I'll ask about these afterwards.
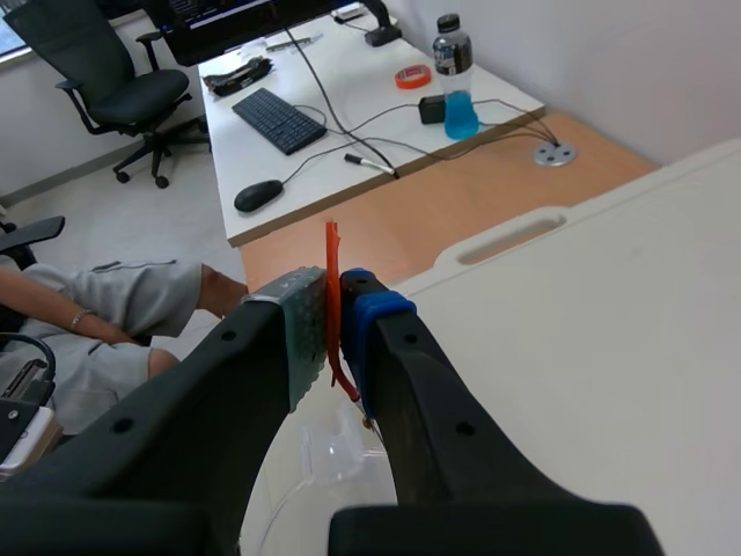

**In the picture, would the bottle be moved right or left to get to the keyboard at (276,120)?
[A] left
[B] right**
[A] left

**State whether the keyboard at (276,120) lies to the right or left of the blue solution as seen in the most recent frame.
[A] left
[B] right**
[A] left

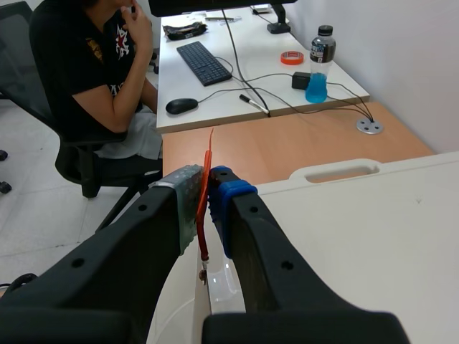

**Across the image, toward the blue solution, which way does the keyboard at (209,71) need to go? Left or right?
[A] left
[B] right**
[B] right

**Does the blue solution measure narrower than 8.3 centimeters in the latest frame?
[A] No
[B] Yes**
[B] Yes

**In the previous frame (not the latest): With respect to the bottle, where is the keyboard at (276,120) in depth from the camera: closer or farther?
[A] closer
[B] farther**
[B] farther

